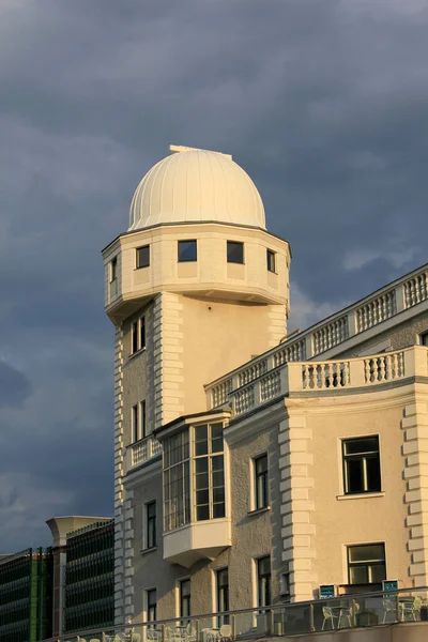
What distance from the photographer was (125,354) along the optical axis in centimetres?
5578

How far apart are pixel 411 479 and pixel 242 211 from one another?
18647mm

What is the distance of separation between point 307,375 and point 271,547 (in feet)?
17.2

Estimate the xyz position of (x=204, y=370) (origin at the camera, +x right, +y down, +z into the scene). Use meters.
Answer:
(-0.34, 1.85, 52.22)

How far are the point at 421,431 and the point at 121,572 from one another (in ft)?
59.7

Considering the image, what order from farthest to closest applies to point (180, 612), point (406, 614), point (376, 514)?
point (180, 612) → point (376, 514) → point (406, 614)

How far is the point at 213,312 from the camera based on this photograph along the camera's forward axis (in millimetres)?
53250

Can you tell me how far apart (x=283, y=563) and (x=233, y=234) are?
16.3m

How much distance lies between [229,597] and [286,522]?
4.77 metres

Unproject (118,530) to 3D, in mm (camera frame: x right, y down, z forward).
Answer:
(-3698, 8078, 54344)

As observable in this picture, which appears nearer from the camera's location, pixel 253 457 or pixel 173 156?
pixel 253 457

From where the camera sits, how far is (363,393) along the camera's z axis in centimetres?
4044

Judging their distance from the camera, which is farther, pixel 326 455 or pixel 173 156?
pixel 173 156

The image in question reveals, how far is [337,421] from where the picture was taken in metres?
40.8

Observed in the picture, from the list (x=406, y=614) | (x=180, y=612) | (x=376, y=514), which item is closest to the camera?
(x=406, y=614)

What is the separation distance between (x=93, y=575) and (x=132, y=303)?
27.7 metres

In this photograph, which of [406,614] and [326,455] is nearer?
[406,614]

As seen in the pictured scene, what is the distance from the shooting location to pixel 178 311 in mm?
52531

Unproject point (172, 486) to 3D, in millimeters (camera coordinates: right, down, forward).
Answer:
(-1390, 5580, 47500)

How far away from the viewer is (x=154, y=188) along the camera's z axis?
55.1 metres

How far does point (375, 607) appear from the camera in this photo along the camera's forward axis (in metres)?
33.6

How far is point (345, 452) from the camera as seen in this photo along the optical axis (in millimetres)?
40656

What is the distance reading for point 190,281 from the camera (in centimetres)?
5253
